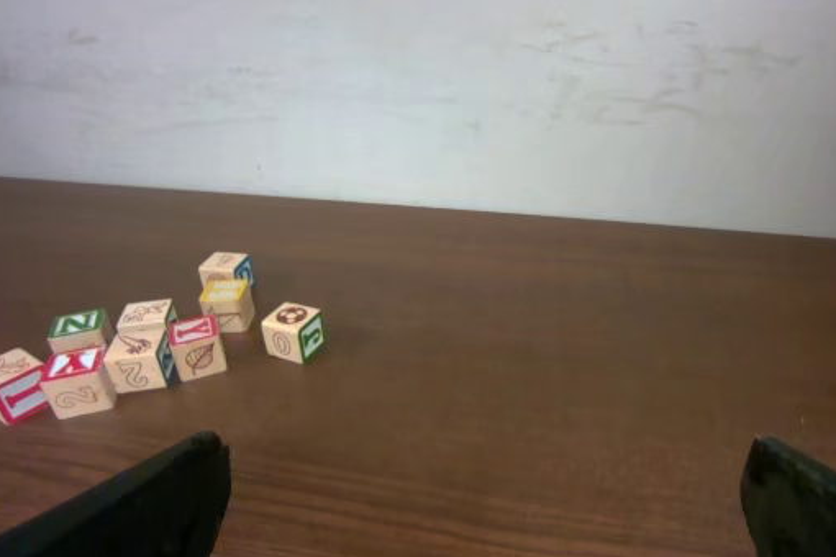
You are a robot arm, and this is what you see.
Operator: If I poke the right side of the round symbol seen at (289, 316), as seen in the image, does it move closer to the red-lettered block seen at (5, 377)?
A) yes
B) no
Robot: A
Operator: If the red-lettered block seen at (5, 377) and the round symbol swapped places, which way would the round symbol have to move across the image, right or left?
A) left
B) right
Robot: A
